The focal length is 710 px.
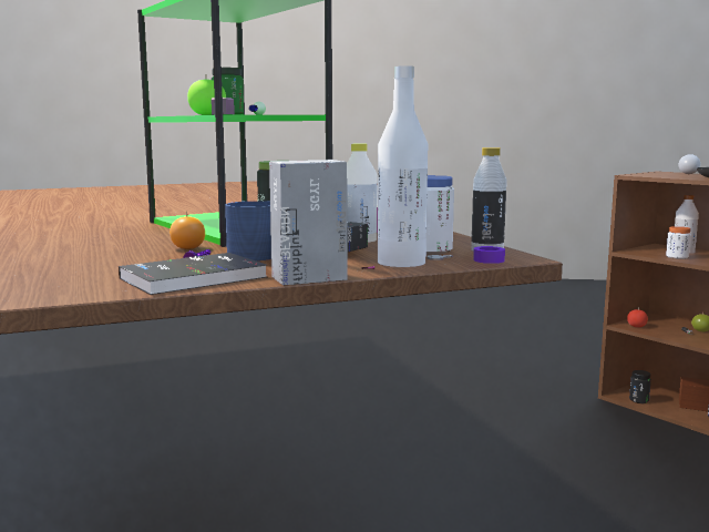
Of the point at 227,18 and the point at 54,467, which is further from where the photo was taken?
the point at 54,467

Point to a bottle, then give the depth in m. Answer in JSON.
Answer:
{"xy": [489, 201], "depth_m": 1.193}

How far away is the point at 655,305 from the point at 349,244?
6.125ft

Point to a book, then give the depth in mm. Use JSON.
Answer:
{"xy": [191, 273], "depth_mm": 962}

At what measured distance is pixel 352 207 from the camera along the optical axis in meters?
1.303

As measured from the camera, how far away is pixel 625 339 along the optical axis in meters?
2.643

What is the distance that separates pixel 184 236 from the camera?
3.991ft

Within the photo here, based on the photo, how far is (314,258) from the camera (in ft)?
3.217

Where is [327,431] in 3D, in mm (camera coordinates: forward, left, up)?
(2310, 89, -541)

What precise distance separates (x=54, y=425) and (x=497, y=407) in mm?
1526

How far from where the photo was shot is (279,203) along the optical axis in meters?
0.955

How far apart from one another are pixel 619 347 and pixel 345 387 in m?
1.018

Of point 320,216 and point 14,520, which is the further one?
point 14,520

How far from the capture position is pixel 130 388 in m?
2.665

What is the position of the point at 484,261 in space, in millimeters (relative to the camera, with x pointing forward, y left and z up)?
(1126, -205, 8)

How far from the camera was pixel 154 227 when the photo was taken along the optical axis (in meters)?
1.504

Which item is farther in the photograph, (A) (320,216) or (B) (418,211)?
(B) (418,211)

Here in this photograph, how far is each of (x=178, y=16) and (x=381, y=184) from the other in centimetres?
70.9

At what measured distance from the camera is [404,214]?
1.080 metres
